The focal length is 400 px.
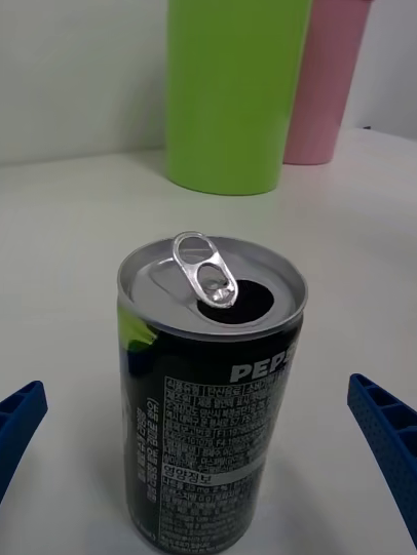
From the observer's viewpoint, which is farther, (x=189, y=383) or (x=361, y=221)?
(x=361, y=221)

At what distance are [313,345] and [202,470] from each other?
0.499ft

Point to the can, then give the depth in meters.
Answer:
[212, 397], 0.101 meters

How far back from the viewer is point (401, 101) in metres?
0.971

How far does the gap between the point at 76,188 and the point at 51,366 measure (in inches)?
11.77

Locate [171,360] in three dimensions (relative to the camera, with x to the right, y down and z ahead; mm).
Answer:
(-9, 20, 98)

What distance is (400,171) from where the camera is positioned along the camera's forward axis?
2.085 ft

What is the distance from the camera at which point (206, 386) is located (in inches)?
3.91

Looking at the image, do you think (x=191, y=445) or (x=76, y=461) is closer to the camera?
(x=191, y=445)

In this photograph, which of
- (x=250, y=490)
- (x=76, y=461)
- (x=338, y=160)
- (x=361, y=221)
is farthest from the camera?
(x=338, y=160)

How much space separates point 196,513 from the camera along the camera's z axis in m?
0.128

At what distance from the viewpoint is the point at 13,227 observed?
37.0 centimetres

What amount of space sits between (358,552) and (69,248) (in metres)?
0.287

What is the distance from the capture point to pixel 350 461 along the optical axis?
0.603ft

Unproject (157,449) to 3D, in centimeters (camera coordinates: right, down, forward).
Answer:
(-1.5, 5.0, 11.7)

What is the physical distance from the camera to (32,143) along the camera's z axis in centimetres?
52.6

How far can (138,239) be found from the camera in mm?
365
